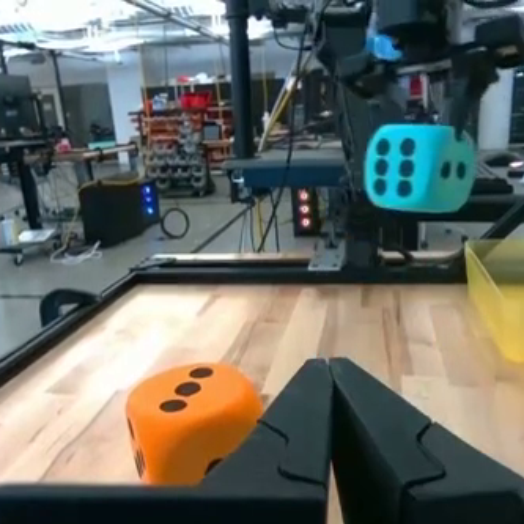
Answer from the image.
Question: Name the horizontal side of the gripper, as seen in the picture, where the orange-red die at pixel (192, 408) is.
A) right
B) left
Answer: B

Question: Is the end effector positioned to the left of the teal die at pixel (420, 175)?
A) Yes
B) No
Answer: A

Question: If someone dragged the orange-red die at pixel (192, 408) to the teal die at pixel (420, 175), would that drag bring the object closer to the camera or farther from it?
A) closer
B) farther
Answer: B

